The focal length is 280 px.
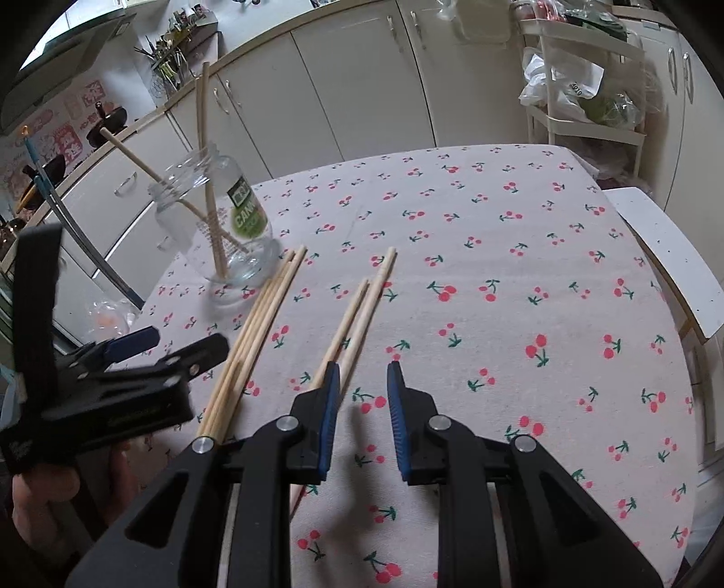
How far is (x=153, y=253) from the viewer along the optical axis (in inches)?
36.83

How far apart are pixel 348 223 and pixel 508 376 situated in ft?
0.58

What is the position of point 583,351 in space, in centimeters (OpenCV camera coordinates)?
(11.2, 2.4, 10.9)

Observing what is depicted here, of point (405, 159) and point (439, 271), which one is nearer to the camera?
point (439, 271)

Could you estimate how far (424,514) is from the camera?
0.09 meters

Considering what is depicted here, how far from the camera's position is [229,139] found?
0.98 metres

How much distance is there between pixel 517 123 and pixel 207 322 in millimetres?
988

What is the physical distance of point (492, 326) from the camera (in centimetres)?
13.7

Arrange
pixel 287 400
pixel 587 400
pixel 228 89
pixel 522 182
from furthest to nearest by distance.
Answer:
pixel 228 89, pixel 522 182, pixel 287 400, pixel 587 400

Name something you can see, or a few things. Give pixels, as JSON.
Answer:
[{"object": "white board", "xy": [670, 258]}]

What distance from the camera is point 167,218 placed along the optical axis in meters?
0.17

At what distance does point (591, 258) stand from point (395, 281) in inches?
5.35

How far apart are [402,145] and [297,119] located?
0.42m

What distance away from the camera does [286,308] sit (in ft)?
0.63

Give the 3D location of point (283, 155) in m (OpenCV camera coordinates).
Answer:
(-0.343, -0.631, 1.035)

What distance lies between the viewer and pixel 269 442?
2.66 inches

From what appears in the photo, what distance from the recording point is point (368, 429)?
125 millimetres
